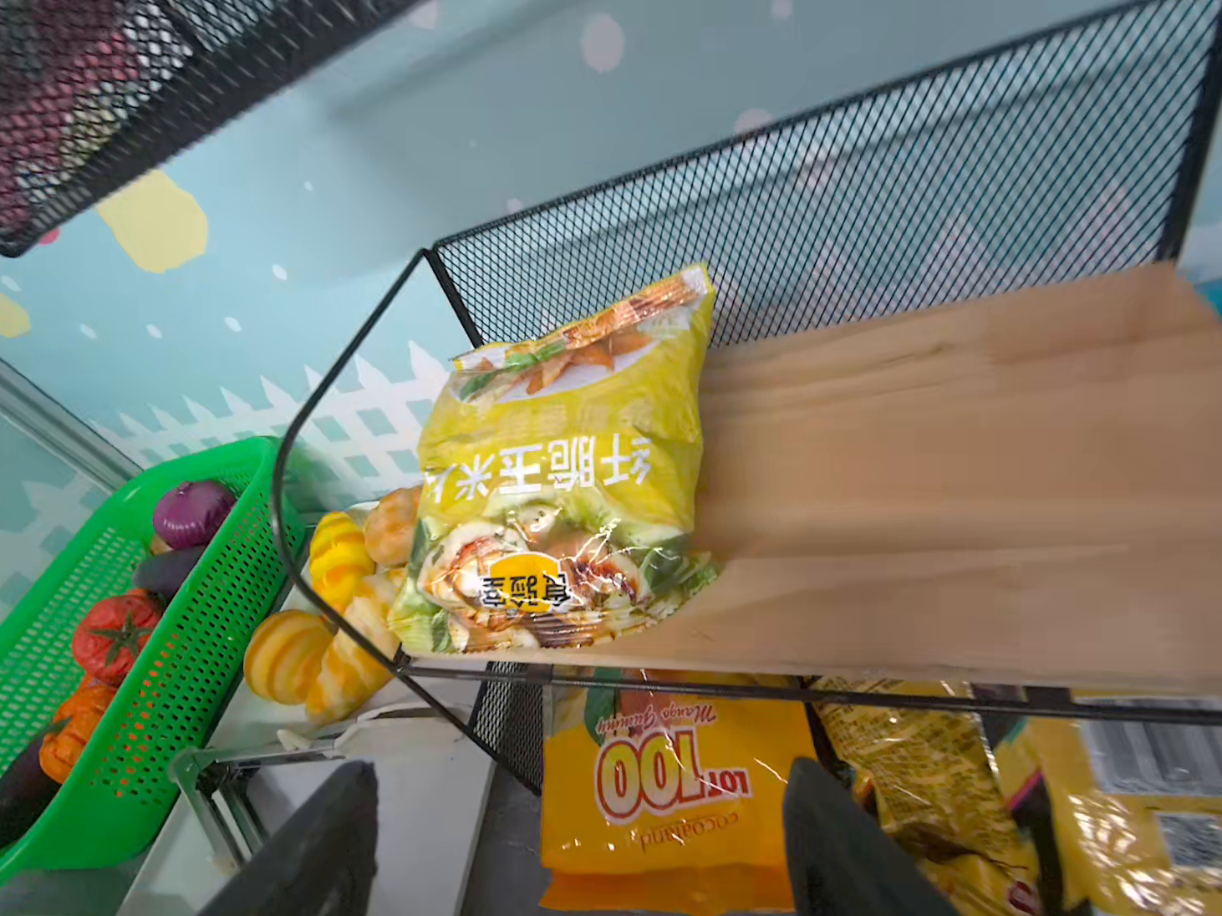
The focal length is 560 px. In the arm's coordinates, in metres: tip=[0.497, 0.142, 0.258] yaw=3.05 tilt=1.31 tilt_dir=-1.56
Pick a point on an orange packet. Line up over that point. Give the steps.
Orange packet: at (659, 807)
Going straight down, the gripper lands at: (683, 906)
Error right in the image ≈ -0.027 m
Error up in the image ≈ 0.053 m
Image right, in the arm's axes = (cos(yaw), sin(yaw)) = (cos(3.05), sin(3.05)) = (-0.996, 0.091)
Image up, in the arm's axes = (-sin(yaw), cos(yaw)) = (-0.091, -0.996)
Move = error right × image right + error up × image up = -0.027 × (-0.996, 0.091) + 0.053 × (-0.091, -0.996) = (0.022, -0.055) m
New position = tip + move = (0.497, 0.142) + (0.022, -0.055) = (0.519, 0.087) m
Length of the move = √(0.022² + (-0.055)²) = 0.059 m
Lined up already (within 0.02 m)? 0.059 ≥ 0.02, so no
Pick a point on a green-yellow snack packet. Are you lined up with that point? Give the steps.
Green-yellow snack packet: at (565, 485)
Going straight down, the gripper lands at: (683, 906)
Error right in the image ≈ -0.012 m
Error up in the image ≈ 0.100 m
Image right, in the arm's axes = (cos(yaw), sin(yaw)) = (cos(3.05), sin(3.05)) = (-0.996, 0.091)
Image up, in the arm's axes = (-sin(yaw), cos(yaw)) = (-0.091, -0.996)
Move = error right × image right + error up × image up = -0.012 × (-0.996, 0.091) + 0.100 × (-0.091, -0.996) = (0.003, -0.101) m
New position = tip + move = (0.497, 0.142) + (0.003, -0.101) = (0.500, 0.041) m
Length of the move = √(0.003² + (-0.101)²) = 0.101 m
Lined up (within 0.02 m)? 0.101 ≥ 0.02, so no
